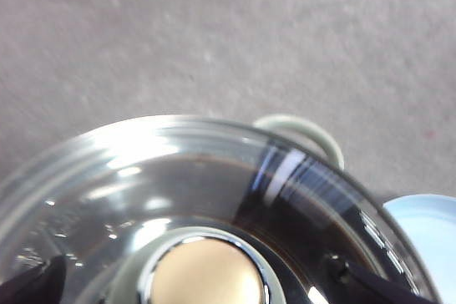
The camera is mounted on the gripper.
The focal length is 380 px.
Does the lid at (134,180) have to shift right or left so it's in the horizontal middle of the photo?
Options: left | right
right
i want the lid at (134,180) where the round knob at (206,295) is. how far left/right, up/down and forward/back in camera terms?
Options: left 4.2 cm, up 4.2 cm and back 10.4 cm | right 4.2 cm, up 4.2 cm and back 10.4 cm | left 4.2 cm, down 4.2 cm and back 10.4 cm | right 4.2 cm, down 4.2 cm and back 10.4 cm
right 4.2 cm, down 4.2 cm and back 10.4 cm
